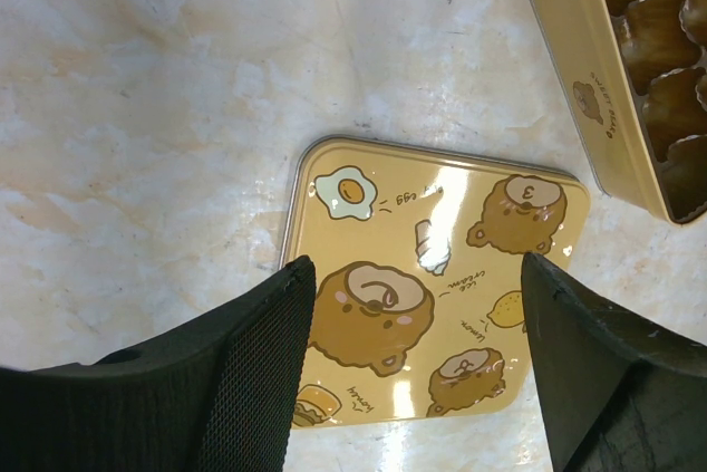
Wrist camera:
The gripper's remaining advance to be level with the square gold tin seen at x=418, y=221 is 87 millimetres.
